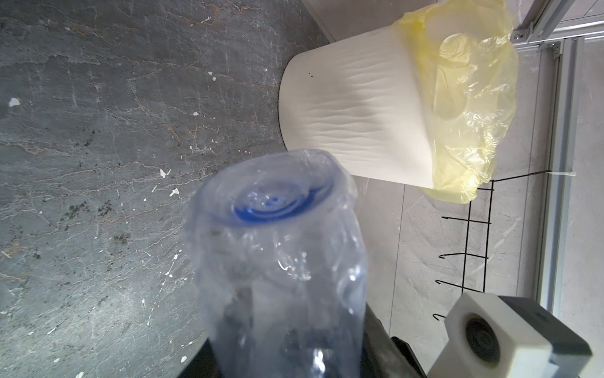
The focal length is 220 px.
The camera's distance to point <518, 364> comes out to 11 centimeters.
For point <549, 73> versus point <372, 53>, the deeper object is point <549, 73>.
Along the camera's viewing axis, point <258, 71> is 34 centimeters out.
The straight-line distance between point <258, 71> and point <498, 63> is 29 centimeters.
The z-distance from the camera to point <498, 63> is 21 centimeters.
Point <66, 100> lies at roughly 17 centimeters from the camera.
The estimated depth of point <526, 257> from the camera is 52 centimeters.
